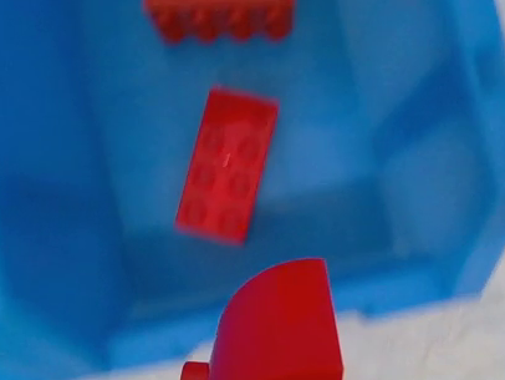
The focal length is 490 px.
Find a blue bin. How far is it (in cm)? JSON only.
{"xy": [463, 185], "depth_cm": 14.2}
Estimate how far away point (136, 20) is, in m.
0.24
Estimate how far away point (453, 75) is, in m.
0.13
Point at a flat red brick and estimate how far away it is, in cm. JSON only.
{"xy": [228, 163], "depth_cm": 21.4}
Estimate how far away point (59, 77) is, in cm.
20.4
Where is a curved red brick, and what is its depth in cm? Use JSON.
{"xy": [274, 335], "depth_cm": 6.3}
